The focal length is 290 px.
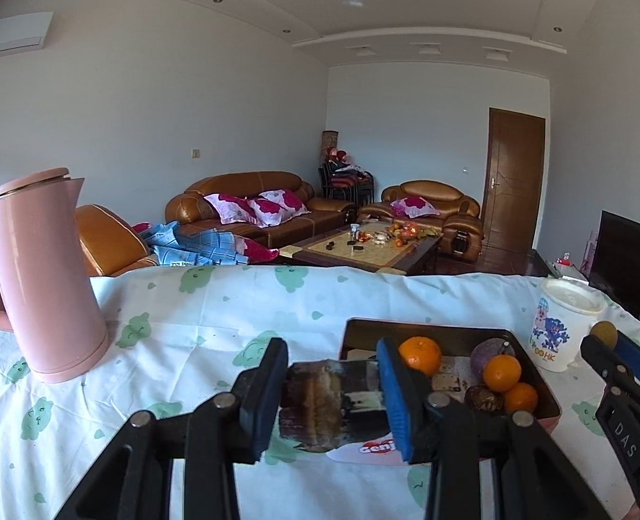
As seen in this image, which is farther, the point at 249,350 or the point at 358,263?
the point at 358,263

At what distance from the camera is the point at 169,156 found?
7.718ft

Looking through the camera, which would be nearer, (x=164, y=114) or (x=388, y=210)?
(x=164, y=114)

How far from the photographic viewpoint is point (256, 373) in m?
0.091

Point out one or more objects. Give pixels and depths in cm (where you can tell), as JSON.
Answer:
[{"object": "white cloth", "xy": [190, 327], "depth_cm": 33.1}, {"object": "smooth pink kettle", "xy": [42, 275]}, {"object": "rectangular metal tin", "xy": [434, 327], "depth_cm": 29.4}]

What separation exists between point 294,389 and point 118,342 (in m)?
0.332

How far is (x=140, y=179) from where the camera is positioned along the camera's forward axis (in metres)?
2.145

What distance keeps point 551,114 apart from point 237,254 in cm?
448.8

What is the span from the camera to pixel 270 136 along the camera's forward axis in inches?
137.39

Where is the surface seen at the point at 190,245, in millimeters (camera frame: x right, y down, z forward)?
(-663, -78, 1374)

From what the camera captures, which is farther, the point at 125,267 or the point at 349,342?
the point at 125,267

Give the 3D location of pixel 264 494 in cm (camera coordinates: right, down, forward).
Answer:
(-4.1, 16.4, 15.0)

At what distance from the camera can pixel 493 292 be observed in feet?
1.194

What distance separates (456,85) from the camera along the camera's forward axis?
3374 mm

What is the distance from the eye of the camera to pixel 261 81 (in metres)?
3.084

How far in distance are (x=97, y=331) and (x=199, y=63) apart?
3.082m

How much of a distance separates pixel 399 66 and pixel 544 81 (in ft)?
7.647

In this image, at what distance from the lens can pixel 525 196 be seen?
11.027ft
